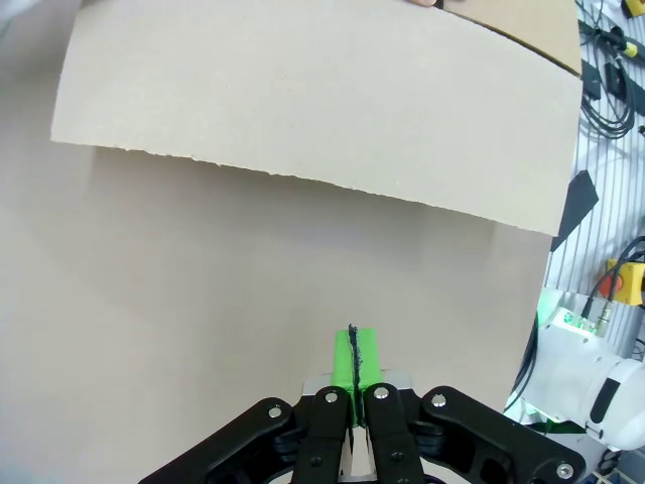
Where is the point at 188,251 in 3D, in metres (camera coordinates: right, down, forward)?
(-0.104, 0.004, 0.273)

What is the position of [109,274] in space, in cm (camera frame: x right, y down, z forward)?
(-17.3, 2.3, 26.3)

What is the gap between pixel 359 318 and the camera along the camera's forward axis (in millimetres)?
301

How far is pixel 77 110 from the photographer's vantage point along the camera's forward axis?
17.3cm

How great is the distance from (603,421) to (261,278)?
0.43m

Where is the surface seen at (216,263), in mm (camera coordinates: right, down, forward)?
(-82, 13, 277)

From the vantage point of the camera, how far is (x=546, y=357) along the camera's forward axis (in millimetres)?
444

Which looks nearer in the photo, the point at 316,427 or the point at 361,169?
the point at 316,427

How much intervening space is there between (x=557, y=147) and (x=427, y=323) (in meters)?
0.18

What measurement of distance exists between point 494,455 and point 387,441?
0.099ft

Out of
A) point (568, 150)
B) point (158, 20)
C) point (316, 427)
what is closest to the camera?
point (316, 427)

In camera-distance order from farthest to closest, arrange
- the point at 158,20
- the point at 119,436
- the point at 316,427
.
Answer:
the point at 119,436 > the point at 158,20 > the point at 316,427

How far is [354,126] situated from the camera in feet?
0.62

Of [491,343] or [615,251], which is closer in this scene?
[491,343]

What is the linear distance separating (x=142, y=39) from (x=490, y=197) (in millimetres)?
226

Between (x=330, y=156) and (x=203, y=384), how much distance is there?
0.712 feet

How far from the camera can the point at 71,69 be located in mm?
166

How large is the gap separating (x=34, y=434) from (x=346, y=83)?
1.424 feet

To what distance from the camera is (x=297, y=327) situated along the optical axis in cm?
29.3

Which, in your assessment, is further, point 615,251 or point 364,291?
point 615,251

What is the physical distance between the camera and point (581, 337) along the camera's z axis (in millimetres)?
421

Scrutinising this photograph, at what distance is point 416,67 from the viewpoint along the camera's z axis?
18.4cm

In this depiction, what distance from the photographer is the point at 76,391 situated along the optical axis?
26.6 cm
